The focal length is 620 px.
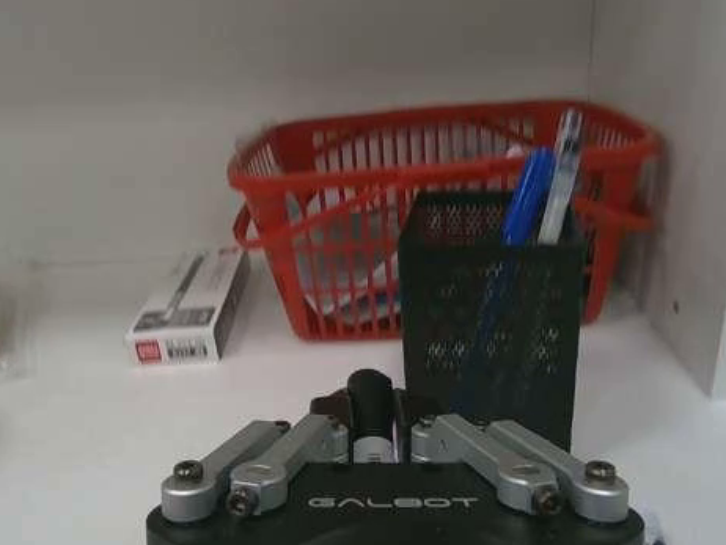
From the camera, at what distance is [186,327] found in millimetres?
382

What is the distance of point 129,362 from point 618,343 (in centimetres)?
30.3

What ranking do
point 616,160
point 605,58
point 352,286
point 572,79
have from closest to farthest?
point 616,160 < point 352,286 < point 605,58 < point 572,79

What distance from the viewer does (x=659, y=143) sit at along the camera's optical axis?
14.01 inches

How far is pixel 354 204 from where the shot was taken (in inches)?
12.90

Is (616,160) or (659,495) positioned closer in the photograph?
(659,495)

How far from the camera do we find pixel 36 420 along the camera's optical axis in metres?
0.342

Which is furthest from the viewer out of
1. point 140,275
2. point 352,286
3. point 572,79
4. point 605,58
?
point 140,275

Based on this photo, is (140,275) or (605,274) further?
(140,275)

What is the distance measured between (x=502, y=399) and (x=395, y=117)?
10.97 inches

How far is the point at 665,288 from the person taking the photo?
0.361m

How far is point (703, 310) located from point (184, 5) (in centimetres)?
41.1

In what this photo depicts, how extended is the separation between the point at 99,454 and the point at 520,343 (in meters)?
0.216

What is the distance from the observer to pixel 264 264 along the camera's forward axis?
51.8 centimetres

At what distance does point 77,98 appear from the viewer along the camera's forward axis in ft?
1.642

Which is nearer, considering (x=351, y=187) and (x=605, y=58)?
(x=351, y=187)

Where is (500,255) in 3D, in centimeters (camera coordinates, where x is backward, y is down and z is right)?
(-24.0, -0.7, 5.3)

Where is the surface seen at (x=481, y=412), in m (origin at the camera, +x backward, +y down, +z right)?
(-0.273, 0.061, 0.052)

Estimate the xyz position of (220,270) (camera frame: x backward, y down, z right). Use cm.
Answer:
(-46.1, -0.1, -10.7)

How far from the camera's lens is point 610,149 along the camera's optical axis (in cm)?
32.3

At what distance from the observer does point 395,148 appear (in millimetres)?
490

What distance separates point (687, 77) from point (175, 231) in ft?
1.340

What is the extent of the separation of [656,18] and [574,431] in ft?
0.768
